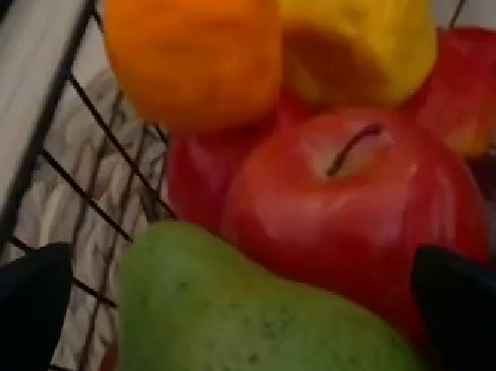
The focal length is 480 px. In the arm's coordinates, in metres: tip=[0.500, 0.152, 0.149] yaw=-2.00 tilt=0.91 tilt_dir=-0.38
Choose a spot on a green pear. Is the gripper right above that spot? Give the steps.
Green pear: at (265, 352)
Where the gripper would land: (251, 270)
Error right in the picture ≈ 0.002 m
Error up in the picture ≈ -0.021 m
Picture right, in the arm's axes = (cos(yaw), sin(yaw)) = (cos(-2.00), sin(-2.00)) = (-0.416, -0.909)
Picture up, in the arm's axes = (-sin(yaw), cos(yaw)) = (0.909, -0.416)
Move = error right * picture right + error up * picture up = 0.002 * (-0.416, -0.909) + (-0.021) * (0.909, -0.416) = (-0.020, 0.007) m
Goal = tip + move = (0.500, 0.152) + (-0.020, 0.007) = (0.480, 0.159) m
Length of the move = sqrt((-0.020)^2 + 0.007^2) = 0.021 m
Lined up (within 0.02 m)? 0.021 >= 0.02, so no
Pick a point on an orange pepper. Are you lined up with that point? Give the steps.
Orange pepper: at (192, 23)
Where the gripper would land: (251, 270)
Error right in the picture ≈ -0.013 m
Error up in the picture ≈ 0.077 m
Picture right, in the arm's axes = (cos(yaw), sin(yaw)) = (cos(-2.00), sin(-2.00)) = (-0.416, -0.909)
Picture up, in the arm's axes = (-sin(yaw), cos(yaw)) = (0.909, -0.416)
Move = error right * picture right + error up * picture up = -0.013 * (-0.416, -0.909) + 0.077 * (0.909, -0.416) = (0.075, -0.020) m
Goal = tip + move = (0.500, 0.152) + (0.075, -0.020) = (0.575, 0.132) m
Length of the move = sqrt(0.075^2 + (-0.020)^2) = 0.078 m
Lined up (within 0.02 m)? 0.078 >= 0.02, so no
